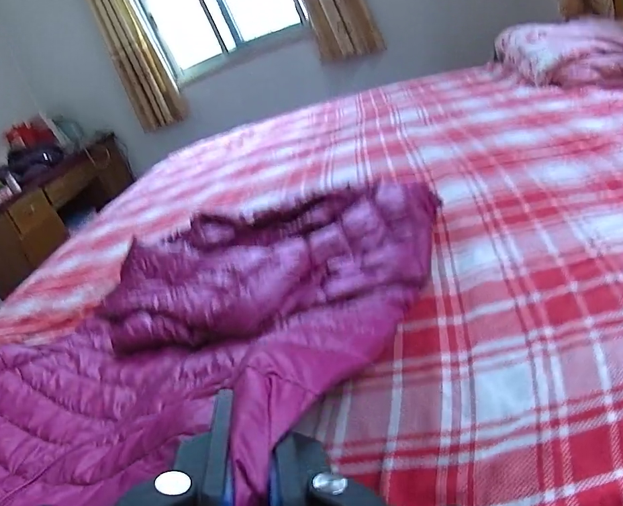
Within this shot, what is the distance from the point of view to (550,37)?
89.0cm

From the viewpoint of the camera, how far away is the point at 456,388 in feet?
0.892

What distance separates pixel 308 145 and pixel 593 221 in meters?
0.738

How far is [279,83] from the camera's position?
7.666ft

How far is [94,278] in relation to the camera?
2.307ft

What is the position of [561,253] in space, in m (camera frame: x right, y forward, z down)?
(0.247, 0.352, -0.007)

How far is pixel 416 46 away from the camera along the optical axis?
2.064 m

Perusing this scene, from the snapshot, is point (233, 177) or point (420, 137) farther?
point (233, 177)

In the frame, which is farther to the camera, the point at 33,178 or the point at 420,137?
the point at 33,178

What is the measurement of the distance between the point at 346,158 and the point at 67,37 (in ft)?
8.628

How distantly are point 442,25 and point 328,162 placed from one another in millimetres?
1747

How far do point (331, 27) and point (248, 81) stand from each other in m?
0.635

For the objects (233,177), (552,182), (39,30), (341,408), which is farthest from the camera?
(39,30)

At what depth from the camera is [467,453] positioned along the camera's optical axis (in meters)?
0.225

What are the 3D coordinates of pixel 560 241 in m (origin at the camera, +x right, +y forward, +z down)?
(0.258, 0.368, -0.019)

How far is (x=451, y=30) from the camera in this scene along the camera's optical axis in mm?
1971

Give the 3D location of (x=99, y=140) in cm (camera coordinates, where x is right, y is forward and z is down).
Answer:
(-139.5, 245.5, -80.0)

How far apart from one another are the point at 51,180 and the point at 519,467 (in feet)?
8.192

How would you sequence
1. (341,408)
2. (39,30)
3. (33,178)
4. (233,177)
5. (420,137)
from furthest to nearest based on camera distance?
(39,30) → (33,178) → (233,177) → (420,137) → (341,408)

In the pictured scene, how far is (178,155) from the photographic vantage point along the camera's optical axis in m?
1.639

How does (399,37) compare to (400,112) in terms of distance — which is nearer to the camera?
(400,112)

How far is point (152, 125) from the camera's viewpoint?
2.464 m

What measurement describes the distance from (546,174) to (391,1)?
1.939m
